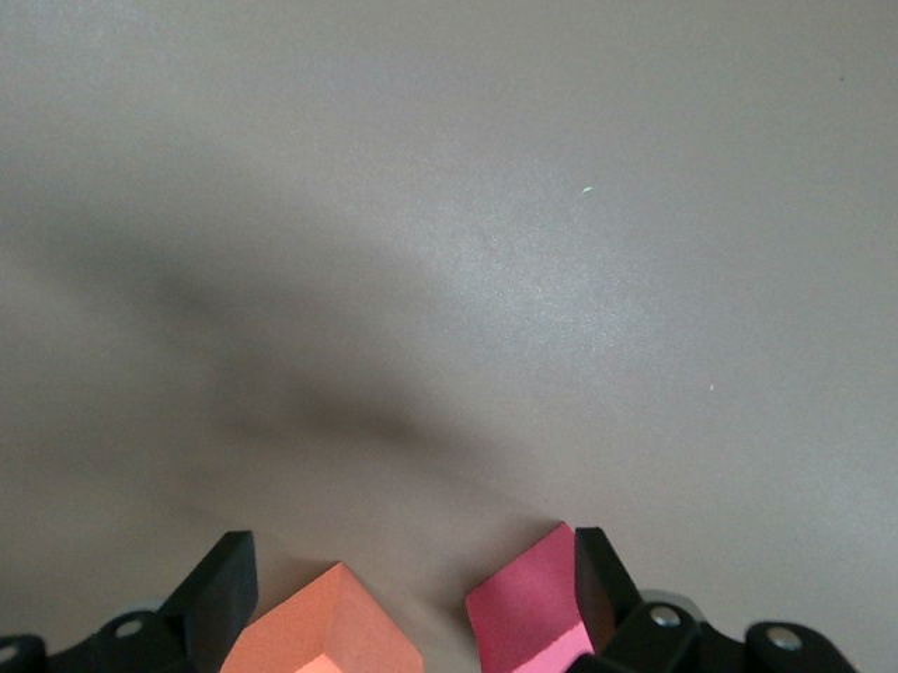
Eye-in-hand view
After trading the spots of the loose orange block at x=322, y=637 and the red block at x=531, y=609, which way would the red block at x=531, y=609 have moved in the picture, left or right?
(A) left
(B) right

(A)

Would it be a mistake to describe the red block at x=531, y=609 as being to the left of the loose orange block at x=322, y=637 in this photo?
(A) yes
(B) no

(A)

